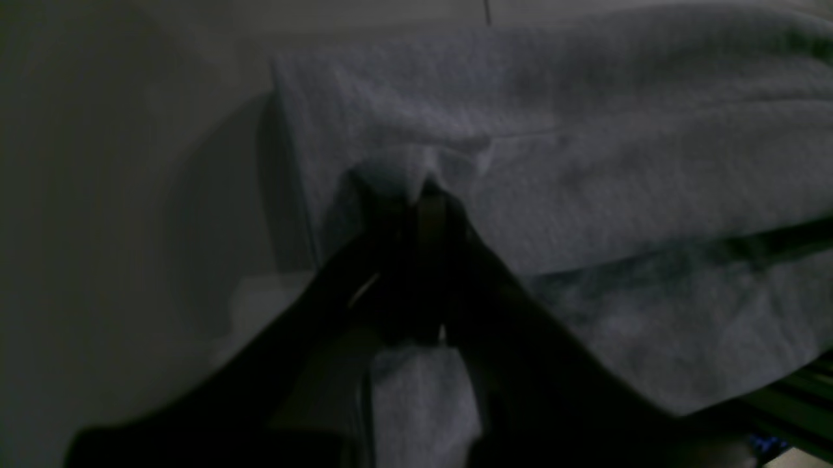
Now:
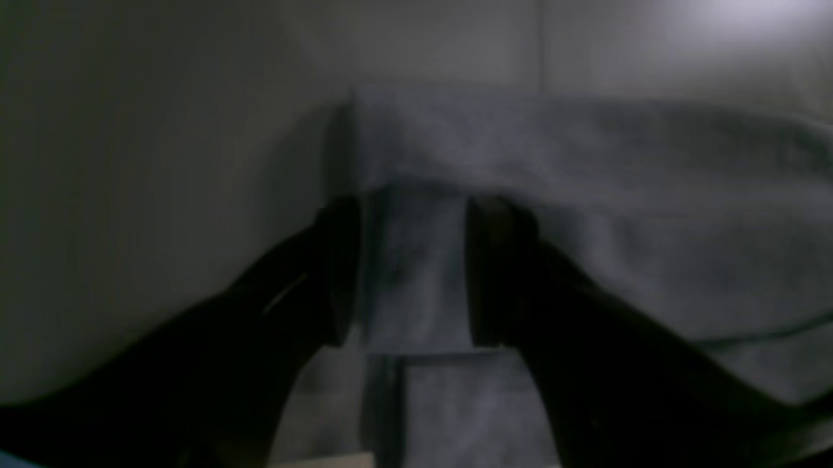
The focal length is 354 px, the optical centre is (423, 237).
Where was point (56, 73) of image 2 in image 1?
out of view
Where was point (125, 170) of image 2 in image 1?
[48, 233]
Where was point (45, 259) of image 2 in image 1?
out of view
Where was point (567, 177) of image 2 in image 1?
[511, 157]
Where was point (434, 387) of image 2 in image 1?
[397, 401]
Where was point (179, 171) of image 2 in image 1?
[101, 225]
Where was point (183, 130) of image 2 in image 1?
[97, 182]
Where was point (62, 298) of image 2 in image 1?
[15, 368]
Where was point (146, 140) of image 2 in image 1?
[62, 199]
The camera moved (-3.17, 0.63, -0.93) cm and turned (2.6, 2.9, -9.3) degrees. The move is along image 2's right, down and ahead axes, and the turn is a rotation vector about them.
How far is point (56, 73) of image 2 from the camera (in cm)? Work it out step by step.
Same point in image 1: out of view, so can't triangulate
Depth by eye ≈ 12.6 cm
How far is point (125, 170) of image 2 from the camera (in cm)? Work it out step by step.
Same point in image 1: (48, 233)
Lens distortion: small
Corrected for the turn = (48, 233) rotated by (-2.6, -2.9, 9.3) degrees = (14, 184)
Parallax in x = 14 − 125 = -111 px
Pixels from centre = 14 − 423 = -409 px
Depth = (focal length × move right − pixels from centre × move ahead) / parallax = (354 × (-3.17) − (-409) × (-0.93)) / (-111) = (-1122.18 − 380.37) / (-111) = -1502.55 / (-111) = 13.5 cm
